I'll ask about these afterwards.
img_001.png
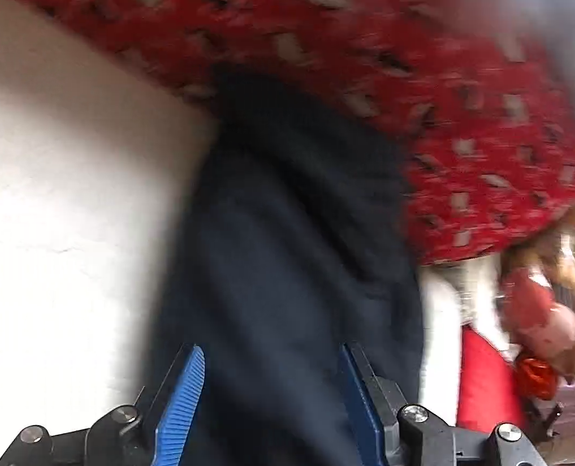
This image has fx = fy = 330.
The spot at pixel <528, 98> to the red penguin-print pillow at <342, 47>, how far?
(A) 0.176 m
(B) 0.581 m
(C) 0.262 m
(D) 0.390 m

A

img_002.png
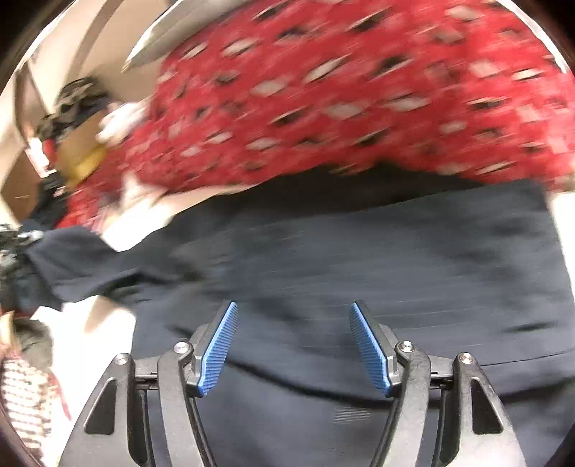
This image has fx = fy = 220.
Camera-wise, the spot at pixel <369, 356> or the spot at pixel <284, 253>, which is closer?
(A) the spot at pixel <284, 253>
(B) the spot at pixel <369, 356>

B

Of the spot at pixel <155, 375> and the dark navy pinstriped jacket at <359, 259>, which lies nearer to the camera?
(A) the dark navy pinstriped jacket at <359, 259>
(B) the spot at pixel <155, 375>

B

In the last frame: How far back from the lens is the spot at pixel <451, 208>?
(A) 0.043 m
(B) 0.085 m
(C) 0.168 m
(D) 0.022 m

C

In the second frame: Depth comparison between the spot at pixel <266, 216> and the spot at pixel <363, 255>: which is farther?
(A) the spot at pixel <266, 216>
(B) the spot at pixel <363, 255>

A

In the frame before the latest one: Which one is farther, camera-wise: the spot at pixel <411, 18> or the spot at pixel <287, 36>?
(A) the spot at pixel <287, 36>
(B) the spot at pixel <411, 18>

A

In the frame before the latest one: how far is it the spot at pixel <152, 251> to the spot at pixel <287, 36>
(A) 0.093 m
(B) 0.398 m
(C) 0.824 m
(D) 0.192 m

D

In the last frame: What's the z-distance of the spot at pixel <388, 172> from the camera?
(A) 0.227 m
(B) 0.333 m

A

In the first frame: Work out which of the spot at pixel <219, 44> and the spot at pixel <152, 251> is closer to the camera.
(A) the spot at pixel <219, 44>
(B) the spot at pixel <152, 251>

B

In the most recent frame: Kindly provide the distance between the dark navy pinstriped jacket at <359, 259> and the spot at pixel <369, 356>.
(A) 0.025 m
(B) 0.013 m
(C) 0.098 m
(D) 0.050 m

C

